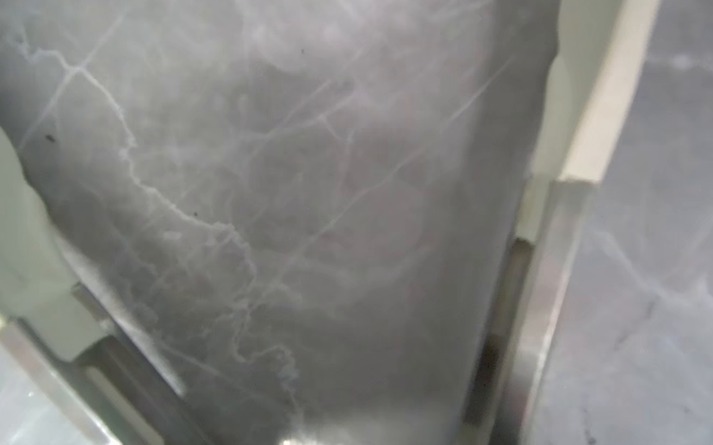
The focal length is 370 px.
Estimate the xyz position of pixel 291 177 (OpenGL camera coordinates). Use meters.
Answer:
(-0.015, 0.010, -0.087)

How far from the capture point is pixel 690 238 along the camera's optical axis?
9.6 centimetres

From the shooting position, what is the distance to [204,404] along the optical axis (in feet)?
0.29

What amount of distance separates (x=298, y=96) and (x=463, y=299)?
6.0 centimetres

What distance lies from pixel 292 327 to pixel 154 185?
4.6cm

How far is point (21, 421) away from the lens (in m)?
0.09

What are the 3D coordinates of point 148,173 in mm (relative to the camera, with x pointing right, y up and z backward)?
(-49, 11, -84)

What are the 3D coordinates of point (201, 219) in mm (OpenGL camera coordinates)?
(-37, 1, -86)

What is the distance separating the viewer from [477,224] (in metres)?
0.09

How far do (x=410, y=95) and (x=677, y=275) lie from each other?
0.08m

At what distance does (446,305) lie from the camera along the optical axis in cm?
9.2

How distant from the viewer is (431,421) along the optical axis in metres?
0.10

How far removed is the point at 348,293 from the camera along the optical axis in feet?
0.29

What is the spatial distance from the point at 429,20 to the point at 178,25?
5.6cm

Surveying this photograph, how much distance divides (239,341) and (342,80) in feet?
0.21

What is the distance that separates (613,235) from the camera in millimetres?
94

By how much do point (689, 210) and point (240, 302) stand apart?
11.0cm

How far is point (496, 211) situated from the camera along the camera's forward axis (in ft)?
0.30
